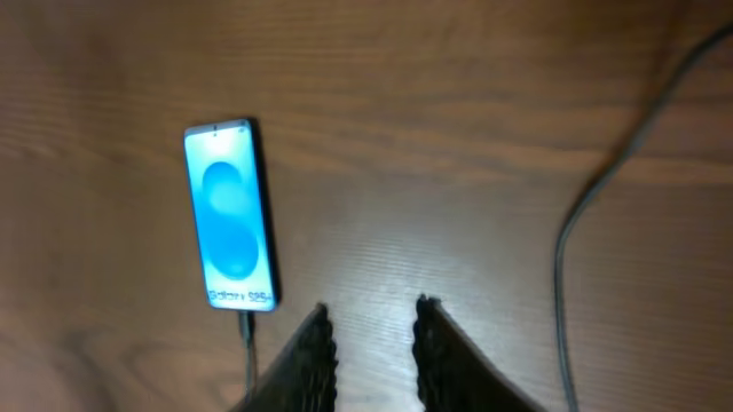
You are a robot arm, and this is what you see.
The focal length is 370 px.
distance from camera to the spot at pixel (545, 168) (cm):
23.3
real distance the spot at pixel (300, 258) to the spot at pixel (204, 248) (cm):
9.2
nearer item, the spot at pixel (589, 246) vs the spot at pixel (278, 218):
spot at pixel (589, 246)
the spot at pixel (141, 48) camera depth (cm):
32.9
